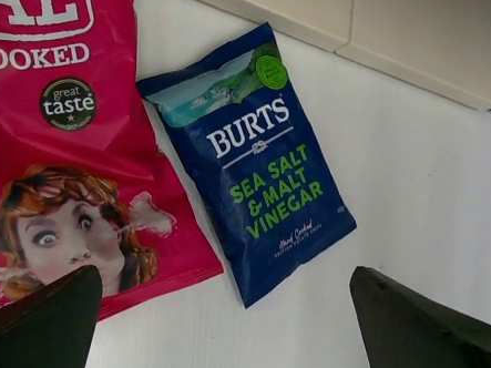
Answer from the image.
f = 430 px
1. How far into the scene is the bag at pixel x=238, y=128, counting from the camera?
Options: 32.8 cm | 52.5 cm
32.8 cm
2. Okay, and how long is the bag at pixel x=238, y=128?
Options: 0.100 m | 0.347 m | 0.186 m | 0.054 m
0.186 m
